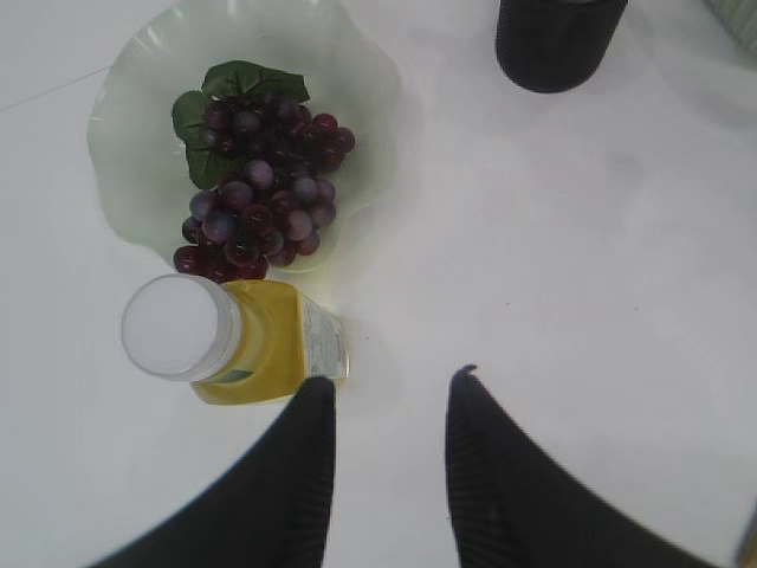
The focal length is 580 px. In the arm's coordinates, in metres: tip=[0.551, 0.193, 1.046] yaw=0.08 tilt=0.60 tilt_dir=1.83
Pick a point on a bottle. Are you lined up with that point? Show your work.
Bottle: at (225, 344)
Going straight down, the gripper lands at: (432, 402)
Gap right in the image: about -0.072 m
Gap up in the image: about 0.023 m
Image right, in the arm's axes = (cos(yaw), sin(yaw)) = (cos(0.08), sin(0.08)) = (0.997, 0.080)
Image up, in the arm's axes = (-sin(yaw), cos(yaw)) = (-0.080, 0.997)
Move = gap right * image right + gap up * image up = -0.072 * (0.997, 0.080) + 0.023 * (-0.080, 0.997) = (-0.074, 0.017) m
New position = tip + move = (0.551, 0.193) + (-0.074, 0.017) = (0.477, 0.210) m
Length of the move = sqrt((-0.074)^2 + 0.017^2) = 0.076 m
Lined up (within 0.02 m)? 0.076 >= 0.02, so no
